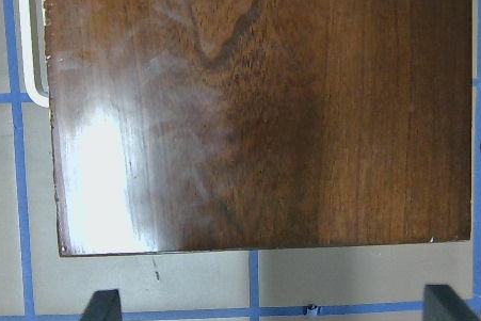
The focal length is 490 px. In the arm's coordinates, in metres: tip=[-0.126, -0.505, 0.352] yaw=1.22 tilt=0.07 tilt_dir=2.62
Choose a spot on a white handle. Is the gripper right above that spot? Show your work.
White handle: pixel (38, 96)
Spot straight below the gripper: (248, 200)
Offset right in the image ≈ -0.156 m
Offset up in the image ≈ 0.069 m
Image right, in the arm's axes = (cos(yaw), sin(yaw)) = (cos(1.22), sin(1.22)) = (0.344, 0.939)
Image up, in the arm's axes = (-sin(yaw), cos(yaw)) = (-0.939, 0.344)
Move = offset right * image right + offset up * image up = -0.156 * (0.344, 0.939) + 0.069 * (-0.939, 0.344) = (-0.118, -0.123) m
Goal = tip + move = (-0.126, -0.505) + (-0.118, -0.123) = (-0.244, -0.628) m
Distance to move = sqrt((-0.118)^2 + (-0.123)^2) = 0.170 m
Lined up (within 0.02 m)? 0.170 >= 0.02, so no
